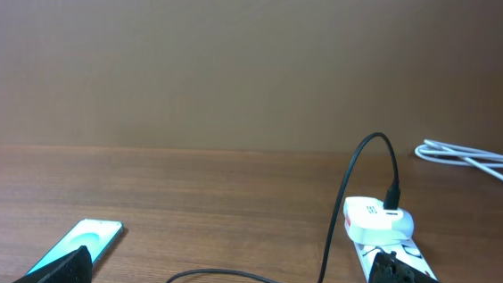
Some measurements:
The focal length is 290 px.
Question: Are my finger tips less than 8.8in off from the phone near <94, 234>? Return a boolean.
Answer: False

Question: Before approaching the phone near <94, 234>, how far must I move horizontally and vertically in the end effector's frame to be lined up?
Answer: Left 7.2in, then down 7.0in

